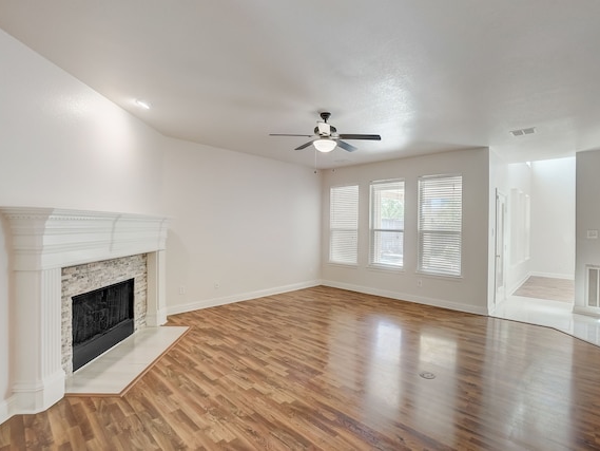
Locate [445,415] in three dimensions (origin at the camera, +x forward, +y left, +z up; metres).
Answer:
(2.36, -1.15, -1.49)

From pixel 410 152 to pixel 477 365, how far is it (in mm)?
3814

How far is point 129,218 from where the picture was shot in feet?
11.8

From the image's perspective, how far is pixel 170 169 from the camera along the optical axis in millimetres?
5036

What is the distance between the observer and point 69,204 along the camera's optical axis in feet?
9.94

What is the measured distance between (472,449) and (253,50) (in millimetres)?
3265

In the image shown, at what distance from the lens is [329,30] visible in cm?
212

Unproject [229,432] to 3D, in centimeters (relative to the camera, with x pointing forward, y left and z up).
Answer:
(222, 50, -148)

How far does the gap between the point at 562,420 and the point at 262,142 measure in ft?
15.9

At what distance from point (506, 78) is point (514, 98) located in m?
0.56

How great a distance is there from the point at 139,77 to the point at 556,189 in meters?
10.9

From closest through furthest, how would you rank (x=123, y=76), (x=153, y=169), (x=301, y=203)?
(x=123, y=76) → (x=153, y=169) → (x=301, y=203)

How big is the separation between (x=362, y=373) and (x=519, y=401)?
4.44 feet

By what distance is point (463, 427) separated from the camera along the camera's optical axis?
2208 mm

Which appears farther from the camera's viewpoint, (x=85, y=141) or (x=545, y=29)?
(x=85, y=141)

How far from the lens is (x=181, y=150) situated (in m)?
5.15

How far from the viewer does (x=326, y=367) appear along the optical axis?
322 cm

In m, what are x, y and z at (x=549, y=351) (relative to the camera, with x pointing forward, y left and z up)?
(3.58, -3.04, -1.53)

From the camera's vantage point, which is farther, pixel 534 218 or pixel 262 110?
pixel 534 218

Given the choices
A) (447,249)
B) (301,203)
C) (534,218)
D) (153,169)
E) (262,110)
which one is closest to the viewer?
(262,110)

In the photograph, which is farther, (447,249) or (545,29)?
(447,249)

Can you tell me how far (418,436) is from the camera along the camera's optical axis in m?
2.12

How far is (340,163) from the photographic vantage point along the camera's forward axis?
22.2ft
